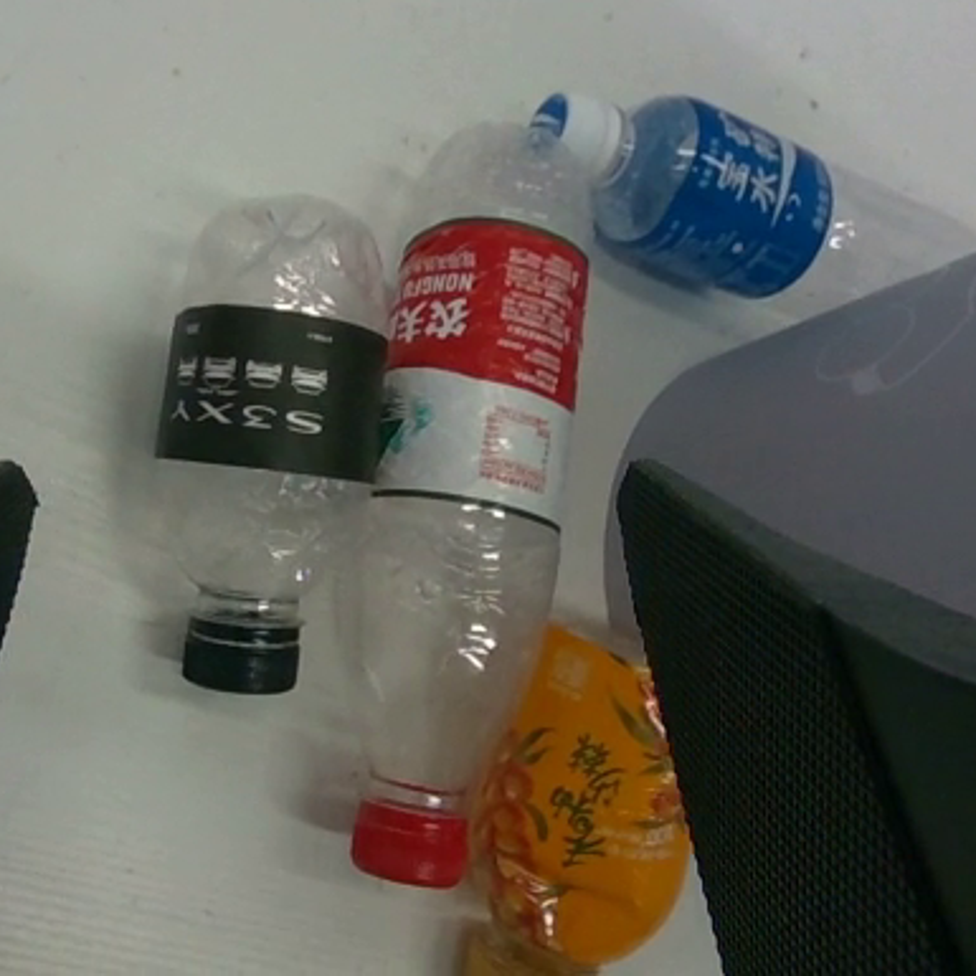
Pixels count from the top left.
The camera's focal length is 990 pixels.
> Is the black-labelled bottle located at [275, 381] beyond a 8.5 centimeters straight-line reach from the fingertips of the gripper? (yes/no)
Yes.
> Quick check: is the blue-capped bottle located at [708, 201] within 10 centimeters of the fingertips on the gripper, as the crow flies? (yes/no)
No.
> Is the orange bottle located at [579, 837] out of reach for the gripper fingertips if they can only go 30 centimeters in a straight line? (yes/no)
No.
